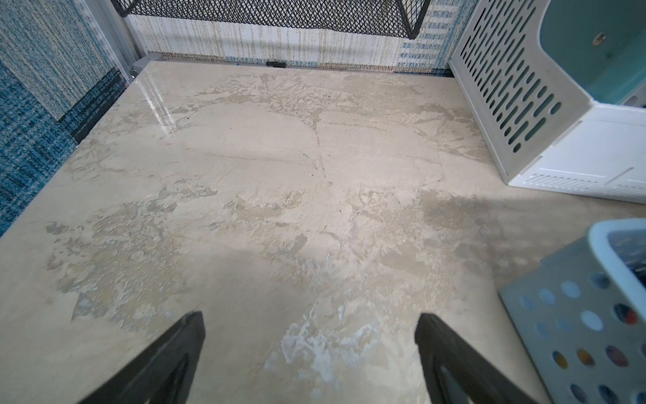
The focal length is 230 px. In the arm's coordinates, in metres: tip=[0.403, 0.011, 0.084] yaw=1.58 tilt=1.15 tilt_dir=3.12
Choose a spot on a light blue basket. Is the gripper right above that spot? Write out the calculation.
Light blue basket: pixel (575, 305)
Where the gripper would land: (308, 348)
Offset right in the image ~ 0.136 m
Offset up in the image ~ 0.011 m
Image right, in the arm's axes = (cos(yaw), sin(yaw)) = (cos(1.58), sin(1.58)) = (-0.009, 1.000)
Image up, in the arm's axes = (-sin(yaw), cos(yaw)) = (-1.000, -0.009)
Move = offset right * image right + offset up * image up = 0.136 * (-0.009, 1.000) + 0.011 * (-1.000, -0.009) = (-0.012, 0.136) m
Target = tip + move = (0.403, 0.011) + (-0.012, 0.136) = (0.391, 0.147) m
Distance to move = sqrt((-0.012)**2 + 0.136**2) = 0.137 m
Lined up (within 0.02 m)? 0.137 >= 0.02, so no
